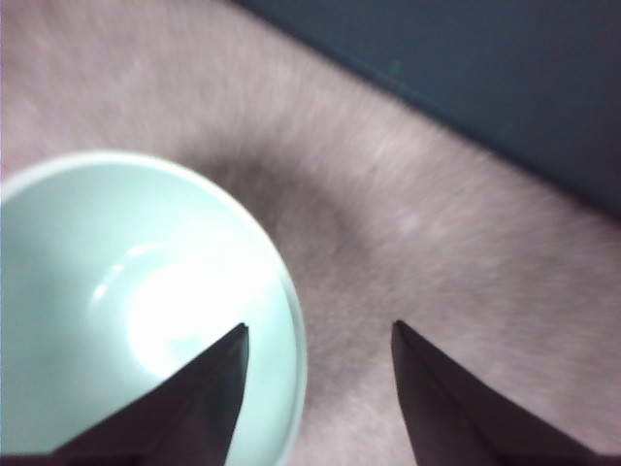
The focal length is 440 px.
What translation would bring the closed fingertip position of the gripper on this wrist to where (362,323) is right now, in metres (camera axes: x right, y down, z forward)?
(0.017, 0.007, 0.051)

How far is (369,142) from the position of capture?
179 mm

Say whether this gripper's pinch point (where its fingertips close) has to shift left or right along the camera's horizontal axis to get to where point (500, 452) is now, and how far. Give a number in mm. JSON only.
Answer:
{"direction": "right", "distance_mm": 26}

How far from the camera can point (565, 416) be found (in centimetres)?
16.4

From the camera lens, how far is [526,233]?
0.170 meters

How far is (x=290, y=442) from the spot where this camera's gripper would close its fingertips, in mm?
28

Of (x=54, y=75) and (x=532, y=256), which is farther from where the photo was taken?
(x=54, y=75)

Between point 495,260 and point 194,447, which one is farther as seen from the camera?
point 495,260

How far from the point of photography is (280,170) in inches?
7.16

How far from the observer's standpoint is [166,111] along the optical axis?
0.620 ft

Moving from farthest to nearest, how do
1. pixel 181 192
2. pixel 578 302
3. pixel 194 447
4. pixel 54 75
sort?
pixel 54 75
pixel 578 302
pixel 181 192
pixel 194 447

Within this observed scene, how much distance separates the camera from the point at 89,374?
17.4 cm

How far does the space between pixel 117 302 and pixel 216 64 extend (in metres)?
0.107

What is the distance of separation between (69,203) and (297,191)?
0.268 feet

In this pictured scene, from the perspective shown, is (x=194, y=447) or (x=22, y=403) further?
(x=22, y=403)

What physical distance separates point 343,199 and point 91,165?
0.091 meters

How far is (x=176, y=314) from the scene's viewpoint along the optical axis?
17.9cm

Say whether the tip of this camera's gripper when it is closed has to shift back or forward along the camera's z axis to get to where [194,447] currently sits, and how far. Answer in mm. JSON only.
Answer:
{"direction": "back", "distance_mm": 39}

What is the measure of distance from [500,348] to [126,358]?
14.8 cm

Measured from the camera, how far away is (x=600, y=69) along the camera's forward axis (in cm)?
16.7

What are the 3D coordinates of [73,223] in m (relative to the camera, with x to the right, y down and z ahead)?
(-0.084, -0.003, 0.151)

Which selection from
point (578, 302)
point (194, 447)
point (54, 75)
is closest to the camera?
point (194, 447)

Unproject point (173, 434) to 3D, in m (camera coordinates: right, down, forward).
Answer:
(-0.025, 0.034, 0.074)

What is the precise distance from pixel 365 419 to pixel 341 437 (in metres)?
0.012

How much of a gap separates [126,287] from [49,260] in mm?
31

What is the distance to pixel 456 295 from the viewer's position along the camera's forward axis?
0.171m

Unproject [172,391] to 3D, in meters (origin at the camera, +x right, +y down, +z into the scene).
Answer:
(-0.028, 0.031, 0.085)
